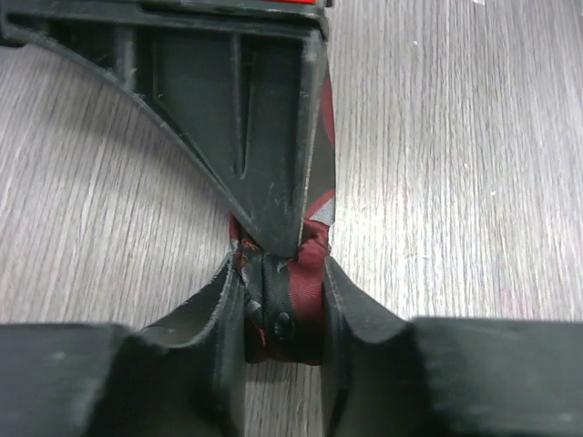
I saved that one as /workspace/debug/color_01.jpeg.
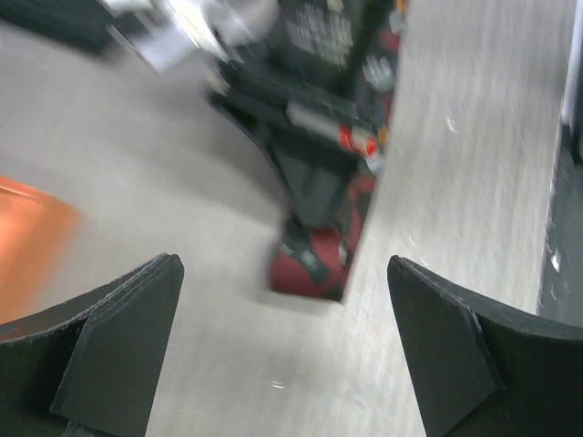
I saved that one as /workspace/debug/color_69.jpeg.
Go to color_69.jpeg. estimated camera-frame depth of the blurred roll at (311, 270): 227 mm.
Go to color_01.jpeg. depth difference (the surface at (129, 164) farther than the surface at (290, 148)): 46 mm.
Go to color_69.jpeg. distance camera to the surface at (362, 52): 173 mm.
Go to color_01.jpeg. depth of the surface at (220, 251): 155 mm.
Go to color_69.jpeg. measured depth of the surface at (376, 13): 164 mm.
